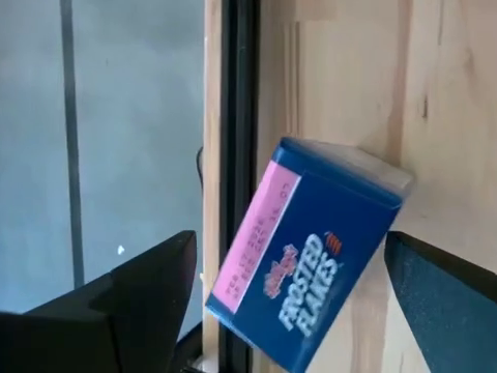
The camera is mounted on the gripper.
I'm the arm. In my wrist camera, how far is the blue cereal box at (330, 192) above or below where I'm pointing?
2.0 cm up
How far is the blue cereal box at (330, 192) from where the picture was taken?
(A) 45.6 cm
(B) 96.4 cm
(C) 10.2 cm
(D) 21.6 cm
(C)
